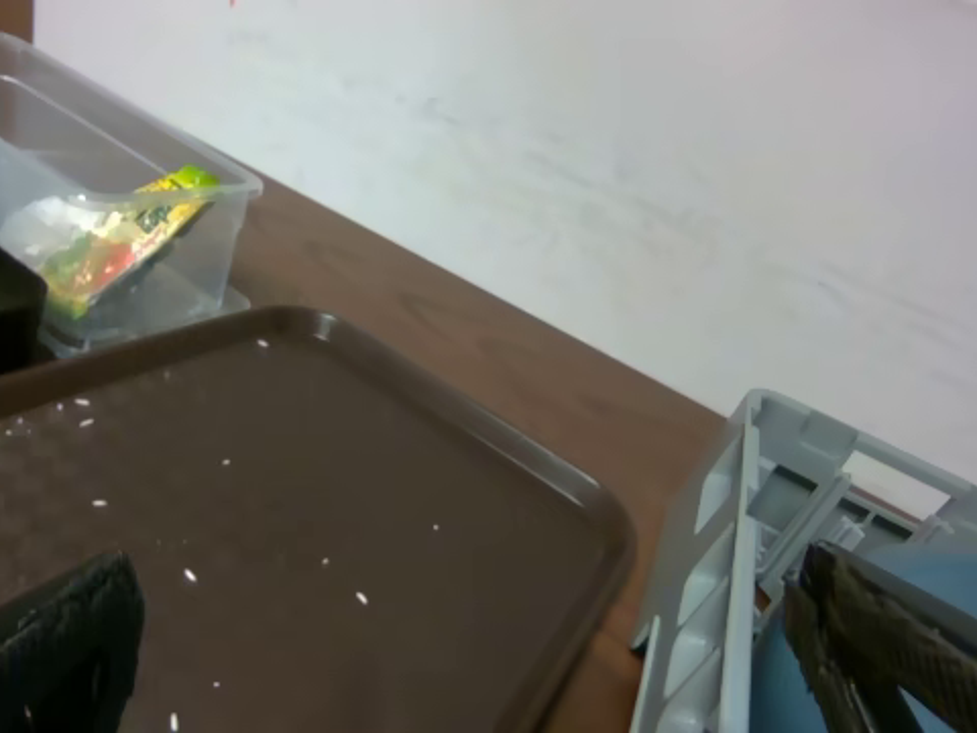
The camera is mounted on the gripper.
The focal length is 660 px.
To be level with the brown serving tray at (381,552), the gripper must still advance 19 cm.
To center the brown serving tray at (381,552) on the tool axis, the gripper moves 4 cm left and 15 cm down.
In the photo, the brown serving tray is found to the left of the gripper.
